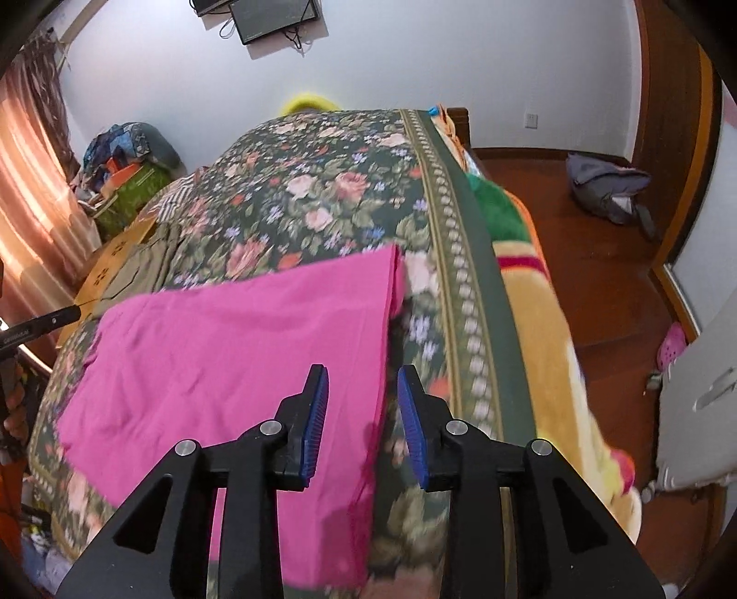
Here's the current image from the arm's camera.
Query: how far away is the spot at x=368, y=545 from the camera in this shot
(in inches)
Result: 4.9
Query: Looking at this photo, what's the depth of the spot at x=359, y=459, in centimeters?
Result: 15.3
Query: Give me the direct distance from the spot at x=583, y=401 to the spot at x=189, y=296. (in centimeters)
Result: 36.8
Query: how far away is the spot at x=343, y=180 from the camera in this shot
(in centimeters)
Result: 36.0
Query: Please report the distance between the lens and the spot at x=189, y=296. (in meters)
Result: 0.243
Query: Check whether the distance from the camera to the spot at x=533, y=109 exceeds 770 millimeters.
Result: Yep.
